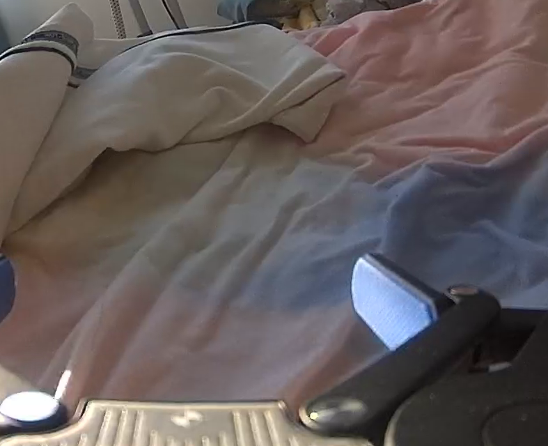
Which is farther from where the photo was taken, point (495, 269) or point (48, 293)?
point (48, 293)

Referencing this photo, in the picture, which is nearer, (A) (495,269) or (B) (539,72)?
(A) (495,269)

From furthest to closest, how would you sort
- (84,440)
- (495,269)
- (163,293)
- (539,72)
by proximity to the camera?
(539,72), (163,293), (495,269), (84,440)

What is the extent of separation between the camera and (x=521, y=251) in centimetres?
23.9

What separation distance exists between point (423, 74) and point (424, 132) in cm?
9.9

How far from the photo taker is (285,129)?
0.413 m

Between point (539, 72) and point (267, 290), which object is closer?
point (267, 290)

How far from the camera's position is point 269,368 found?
0.221 m

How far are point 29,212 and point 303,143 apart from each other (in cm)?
21.4

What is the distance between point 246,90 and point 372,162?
14.6 cm

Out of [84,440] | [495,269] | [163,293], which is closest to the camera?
[84,440]

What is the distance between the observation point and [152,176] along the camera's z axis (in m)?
0.386

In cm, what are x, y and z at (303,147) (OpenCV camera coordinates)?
(2.3, -5.6, 38.9)

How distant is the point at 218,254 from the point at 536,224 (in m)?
0.180

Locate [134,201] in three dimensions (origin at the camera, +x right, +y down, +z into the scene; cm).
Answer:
(-10.1, -1.4, 36.7)

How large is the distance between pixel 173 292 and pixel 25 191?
15.8 cm

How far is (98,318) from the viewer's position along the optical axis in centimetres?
25.7

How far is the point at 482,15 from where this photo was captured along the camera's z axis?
0.453 metres

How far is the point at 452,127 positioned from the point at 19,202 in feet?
1.037

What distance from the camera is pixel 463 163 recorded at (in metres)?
0.299

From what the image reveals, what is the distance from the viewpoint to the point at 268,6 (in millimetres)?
1227

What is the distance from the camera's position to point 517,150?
0.297 meters

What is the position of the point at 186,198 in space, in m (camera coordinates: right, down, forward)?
(-0.061, -0.017, 0.362)
